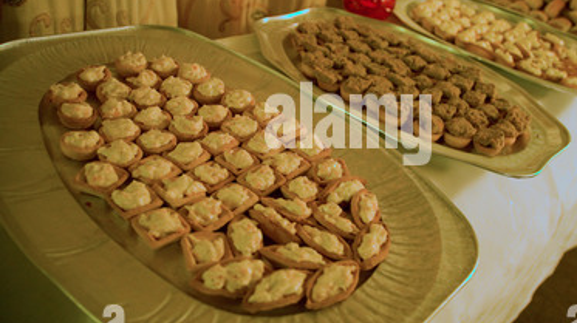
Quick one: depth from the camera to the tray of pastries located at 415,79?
roughly 35.2 inches
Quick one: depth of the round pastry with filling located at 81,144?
roughly 24.1 inches
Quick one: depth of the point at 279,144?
roughly 27.1 inches
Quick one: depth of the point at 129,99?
roughly 27.2 inches
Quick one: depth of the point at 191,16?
roughly 35.2 inches
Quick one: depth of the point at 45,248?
roughly 20.6 inches
